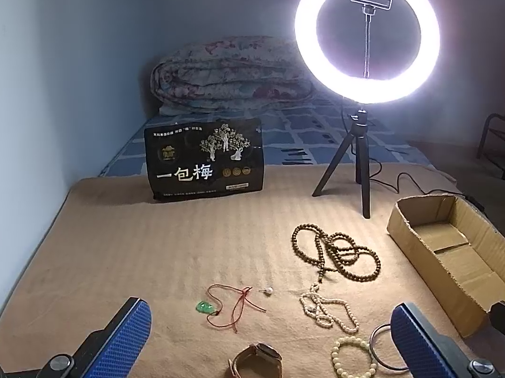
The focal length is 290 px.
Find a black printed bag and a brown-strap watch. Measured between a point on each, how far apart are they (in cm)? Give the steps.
Black printed bag: at (204, 160), depth ≈ 56.1 cm
Brown-strap watch: at (256, 369), depth ≈ 29.9 cm
Offset in the image plane ≈ 30.8 cm
Depth offset = 56.1 − 29.9 = 26.2 cm
Total distance = √(offset in the image plane² + depth offset²) = √(30.8² + 26.2²) = 40.4 cm
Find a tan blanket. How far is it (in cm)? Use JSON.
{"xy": [135, 252], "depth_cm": 45.0}
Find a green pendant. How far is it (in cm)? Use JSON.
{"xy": [205, 307], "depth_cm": 36.9}
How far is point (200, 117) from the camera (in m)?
1.118
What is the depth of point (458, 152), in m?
1.766
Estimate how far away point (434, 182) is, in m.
0.676
